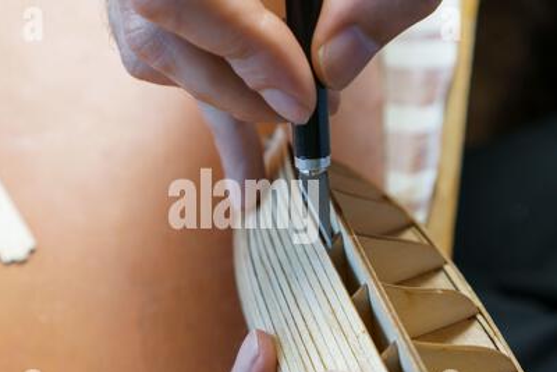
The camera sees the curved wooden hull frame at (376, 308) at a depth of 29.9 cm.
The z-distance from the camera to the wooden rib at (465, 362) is 29.9 cm.
